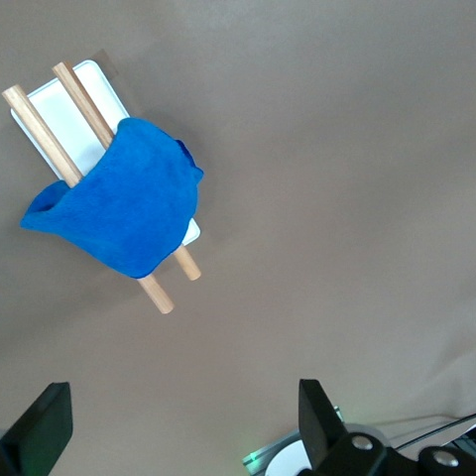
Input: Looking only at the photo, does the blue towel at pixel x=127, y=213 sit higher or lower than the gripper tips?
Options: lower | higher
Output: higher
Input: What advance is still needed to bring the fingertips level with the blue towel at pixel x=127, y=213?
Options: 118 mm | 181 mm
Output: 181 mm
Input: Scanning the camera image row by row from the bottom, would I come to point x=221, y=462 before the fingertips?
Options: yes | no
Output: yes
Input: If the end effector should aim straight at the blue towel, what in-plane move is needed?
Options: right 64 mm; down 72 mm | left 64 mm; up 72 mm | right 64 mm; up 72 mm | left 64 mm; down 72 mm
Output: left 64 mm; up 72 mm
